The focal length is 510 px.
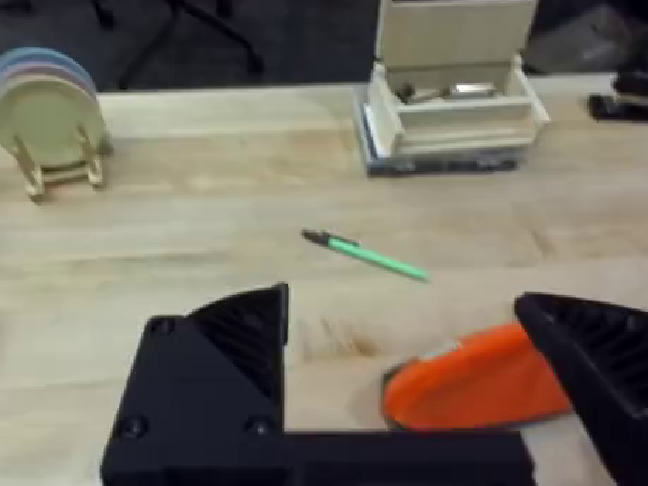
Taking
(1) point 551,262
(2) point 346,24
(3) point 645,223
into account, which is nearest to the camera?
(1) point 551,262

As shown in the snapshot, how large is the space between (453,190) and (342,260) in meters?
0.18

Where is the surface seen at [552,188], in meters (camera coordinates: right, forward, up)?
(0.281, 0.657, 0.067)

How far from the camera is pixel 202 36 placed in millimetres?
2163

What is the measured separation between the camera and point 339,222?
0.60 meters

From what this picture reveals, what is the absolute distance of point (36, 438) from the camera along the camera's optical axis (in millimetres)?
437

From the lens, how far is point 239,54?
6.914 ft

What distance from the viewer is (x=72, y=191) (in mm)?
592

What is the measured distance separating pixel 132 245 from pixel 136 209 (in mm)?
50

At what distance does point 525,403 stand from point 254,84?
180.1cm

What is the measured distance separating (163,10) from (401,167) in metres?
2.09

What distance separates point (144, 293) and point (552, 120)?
58.1 cm

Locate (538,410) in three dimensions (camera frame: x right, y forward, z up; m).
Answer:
(0.181, 0.449, -0.142)

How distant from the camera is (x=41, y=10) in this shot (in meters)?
2.23

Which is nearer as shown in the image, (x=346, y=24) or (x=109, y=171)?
(x=109, y=171)

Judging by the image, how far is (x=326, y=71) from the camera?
2.10 m

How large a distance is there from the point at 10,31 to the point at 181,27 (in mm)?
733

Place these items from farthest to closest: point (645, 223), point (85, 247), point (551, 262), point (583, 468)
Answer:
point (645, 223) → point (551, 262) → point (85, 247) → point (583, 468)

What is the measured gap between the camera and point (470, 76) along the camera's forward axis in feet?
2.20

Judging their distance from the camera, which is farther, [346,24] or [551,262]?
[346,24]

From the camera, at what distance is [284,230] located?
58.4 centimetres

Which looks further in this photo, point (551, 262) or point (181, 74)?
point (181, 74)

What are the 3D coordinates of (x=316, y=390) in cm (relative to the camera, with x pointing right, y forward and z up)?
(-0.7, 48.5, -13.9)
